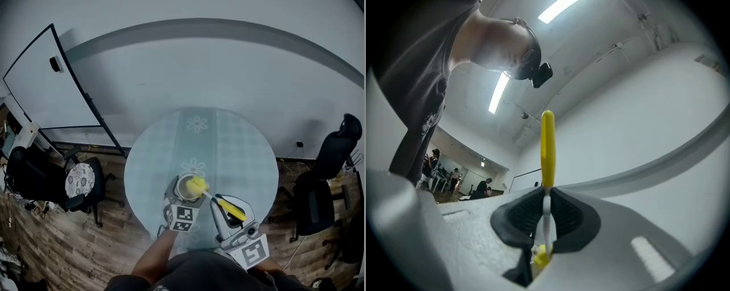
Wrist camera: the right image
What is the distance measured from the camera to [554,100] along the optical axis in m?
1.925

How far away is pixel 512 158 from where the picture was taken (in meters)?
3.110

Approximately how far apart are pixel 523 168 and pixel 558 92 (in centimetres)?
224.1

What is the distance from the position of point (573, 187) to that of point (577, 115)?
133.0 centimetres

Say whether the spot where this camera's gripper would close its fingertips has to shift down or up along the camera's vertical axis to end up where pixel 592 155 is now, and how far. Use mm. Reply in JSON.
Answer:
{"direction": "down", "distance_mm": 85}

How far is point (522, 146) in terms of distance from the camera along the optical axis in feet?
11.211

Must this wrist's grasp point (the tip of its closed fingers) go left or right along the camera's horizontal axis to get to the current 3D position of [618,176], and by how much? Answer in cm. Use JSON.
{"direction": "right", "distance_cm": 71.5}

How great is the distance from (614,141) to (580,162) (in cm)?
47.7

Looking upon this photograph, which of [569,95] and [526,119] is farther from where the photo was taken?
[526,119]

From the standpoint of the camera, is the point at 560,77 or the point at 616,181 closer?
the point at 616,181

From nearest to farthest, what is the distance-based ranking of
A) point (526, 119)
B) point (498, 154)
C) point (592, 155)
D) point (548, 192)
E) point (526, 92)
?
point (548, 192) → point (592, 155) → point (526, 92) → point (526, 119) → point (498, 154)

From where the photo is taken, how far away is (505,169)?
3.293m

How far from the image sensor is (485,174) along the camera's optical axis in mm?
4770

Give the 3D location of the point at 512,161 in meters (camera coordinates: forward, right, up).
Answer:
(3.064, -1.364, -0.652)

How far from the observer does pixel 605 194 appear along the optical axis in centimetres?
74.0

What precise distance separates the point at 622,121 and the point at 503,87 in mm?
2154

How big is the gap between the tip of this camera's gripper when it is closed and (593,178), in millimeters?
893

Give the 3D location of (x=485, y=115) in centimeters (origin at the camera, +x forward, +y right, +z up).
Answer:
(249.8, -220.0, 100.3)

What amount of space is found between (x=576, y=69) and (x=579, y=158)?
1.810 meters

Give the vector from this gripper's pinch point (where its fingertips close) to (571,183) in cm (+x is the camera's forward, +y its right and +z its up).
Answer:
(87.1, 28.9, -42.3)

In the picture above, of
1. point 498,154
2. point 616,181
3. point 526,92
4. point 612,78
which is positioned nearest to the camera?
point 616,181

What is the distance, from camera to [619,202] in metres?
0.584

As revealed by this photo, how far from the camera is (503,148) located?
9.972 ft

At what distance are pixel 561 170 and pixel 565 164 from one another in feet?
0.357

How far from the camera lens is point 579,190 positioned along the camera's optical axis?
3.295ft

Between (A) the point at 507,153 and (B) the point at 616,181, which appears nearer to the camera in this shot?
(B) the point at 616,181

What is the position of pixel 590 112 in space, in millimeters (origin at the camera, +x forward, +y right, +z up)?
(1366, 733, 556)
